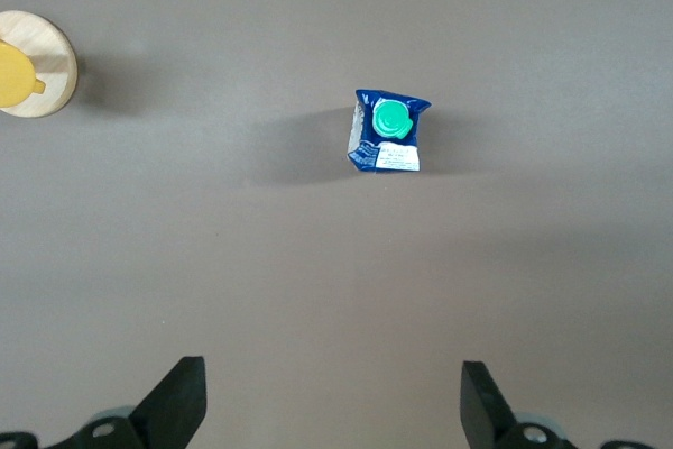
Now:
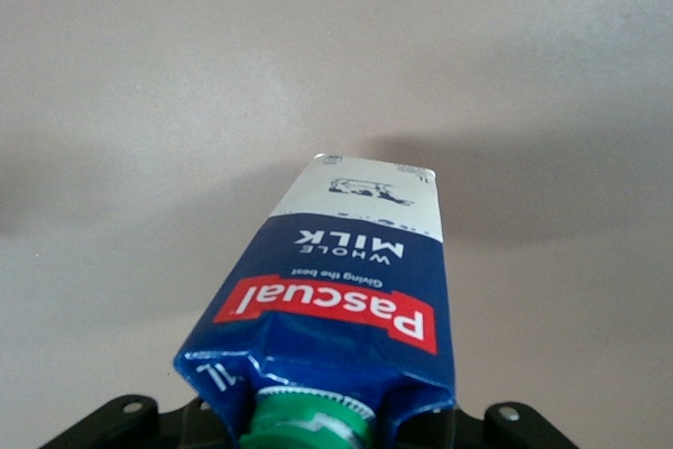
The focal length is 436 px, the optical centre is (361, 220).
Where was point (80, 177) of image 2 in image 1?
[195, 87]
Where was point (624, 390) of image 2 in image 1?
[520, 285]
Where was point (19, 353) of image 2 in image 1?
[114, 205]
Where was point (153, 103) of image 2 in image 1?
[256, 48]
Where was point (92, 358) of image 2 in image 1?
[166, 216]
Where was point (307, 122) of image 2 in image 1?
[349, 76]
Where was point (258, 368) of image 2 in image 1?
moved
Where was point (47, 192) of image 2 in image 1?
[170, 93]
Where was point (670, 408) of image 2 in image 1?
[547, 301]
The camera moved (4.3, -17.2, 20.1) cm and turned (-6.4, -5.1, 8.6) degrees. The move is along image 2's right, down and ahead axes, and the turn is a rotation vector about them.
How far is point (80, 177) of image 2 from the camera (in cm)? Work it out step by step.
Match in image 1: (195, 87)
Lens distortion: small
Without the rotation = (195, 87) rotated by (6.4, 5.1, -8.6) degrees = (211, 61)
Parallax in x = 211 - 80 = 131 px
Pixels from centre = 211 - 361 = -150 px
Depth = (focal length × move right - pixels from centre × move ahead) / parallax = (436 × 4.3 - (-150) × 20.1) / 131 = (1874.8 - (-3015)) / 131 = 4889.8 / 131 = 37.3 cm
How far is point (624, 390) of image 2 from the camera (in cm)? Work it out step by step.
Match in image 1: (520, 285)
Lens distortion: small
Without the rotation = (520, 285) rotated by (6.4, 5.1, -8.6) degrees = (569, 209)
Parallax in y = 209 - 390 = -181 px
Pixels from centre = 209 - 220 = -11 px
Depth = (focal length × move down - pixels from centre × move ahead) / parallax = (436 × (-17.2) - (-11) × 20.1) / (-181) = (-7499.2 - (-221.1)) / (-181) = -7278.1 / (-181) = 40.2 cm
